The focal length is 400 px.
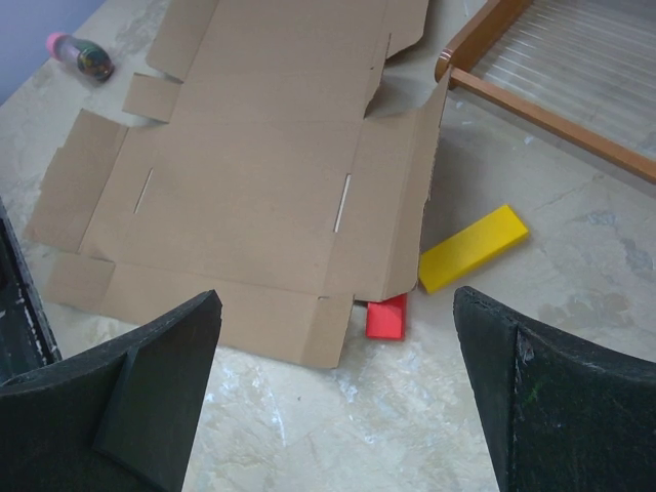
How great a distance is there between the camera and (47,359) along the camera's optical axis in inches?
17.21

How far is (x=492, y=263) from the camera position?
31.1cm

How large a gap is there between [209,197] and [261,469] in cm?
27.2

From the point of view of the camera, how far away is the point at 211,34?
0.530 m

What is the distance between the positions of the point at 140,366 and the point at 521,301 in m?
0.274

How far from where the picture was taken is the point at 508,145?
1.110 feet

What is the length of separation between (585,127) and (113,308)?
1.582 ft

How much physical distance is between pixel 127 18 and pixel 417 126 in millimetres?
530

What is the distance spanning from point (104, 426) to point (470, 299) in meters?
0.104

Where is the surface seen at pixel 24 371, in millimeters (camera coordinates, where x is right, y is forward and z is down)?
(-344, 440, 133)

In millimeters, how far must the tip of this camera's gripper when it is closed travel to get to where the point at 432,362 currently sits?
183

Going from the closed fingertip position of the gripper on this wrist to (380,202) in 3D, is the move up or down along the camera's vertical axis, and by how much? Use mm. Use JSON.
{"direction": "up", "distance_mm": 60}

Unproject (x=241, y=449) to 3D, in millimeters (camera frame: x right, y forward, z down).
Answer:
(-78, 331, 164)

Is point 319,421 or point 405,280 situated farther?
point 319,421

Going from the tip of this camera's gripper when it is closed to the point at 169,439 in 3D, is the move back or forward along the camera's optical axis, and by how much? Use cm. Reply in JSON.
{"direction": "back", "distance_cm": 4.3}

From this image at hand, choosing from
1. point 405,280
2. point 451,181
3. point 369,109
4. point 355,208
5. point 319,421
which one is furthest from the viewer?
point 369,109

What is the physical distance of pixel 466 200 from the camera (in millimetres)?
335

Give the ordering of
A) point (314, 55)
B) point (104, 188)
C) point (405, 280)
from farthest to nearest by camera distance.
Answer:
1. point (104, 188)
2. point (314, 55)
3. point (405, 280)

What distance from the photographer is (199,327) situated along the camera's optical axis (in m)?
0.129

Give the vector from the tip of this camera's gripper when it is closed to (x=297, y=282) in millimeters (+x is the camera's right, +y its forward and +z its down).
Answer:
(-32, 214, 12)

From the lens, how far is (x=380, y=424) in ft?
0.987

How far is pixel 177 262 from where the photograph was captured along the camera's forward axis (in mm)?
421

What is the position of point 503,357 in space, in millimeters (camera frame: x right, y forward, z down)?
(44, 103, 27)

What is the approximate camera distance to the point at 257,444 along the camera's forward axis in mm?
328

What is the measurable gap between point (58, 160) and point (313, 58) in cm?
37.6

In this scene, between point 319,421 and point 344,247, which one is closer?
point 319,421

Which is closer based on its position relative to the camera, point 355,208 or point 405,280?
point 405,280
